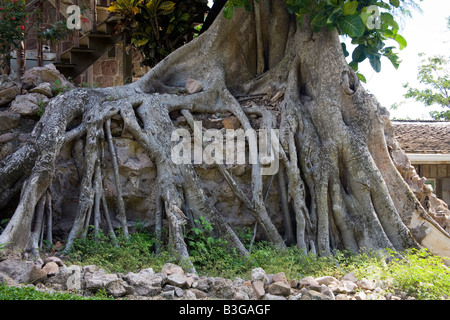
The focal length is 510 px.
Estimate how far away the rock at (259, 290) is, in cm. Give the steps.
Edge pixels: (257, 280), (260, 298)
True size ≈ 17.3 cm
Size in the image = √((260 − 257)² + (298 − 280)²) = 18 px
Depth = focal length × true size ÷ size in the image = 510 × 17.3 ÷ 18 = 490.2 cm
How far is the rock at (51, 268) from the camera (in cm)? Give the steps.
Edge pixels: (42, 268), (59, 268)
True size ≈ 16.2 cm
Size in the image = 59 − 42 = 17 px
Depth = focal length × true size ÷ size in the image = 510 × 16.2 ÷ 17 = 486.0 cm
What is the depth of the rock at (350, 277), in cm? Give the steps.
Edge pixels: (342, 277), (357, 280)
True size ≈ 16.6 cm
Size in the image = √((357 − 342)² + (280 − 277)²) = 15 px
Depth = focal length × true size ÷ size in the image = 510 × 16.6 ÷ 15 = 564.4 cm
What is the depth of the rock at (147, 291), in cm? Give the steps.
Edge pixels: (134, 290), (160, 292)
True size ≈ 24.0 cm
Size in the image = √((160 − 134)² + (292 − 290)²) = 26 px
Depth = focal length × true size ÷ size in the image = 510 × 24.0 ÷ 26 = 470.8 cm
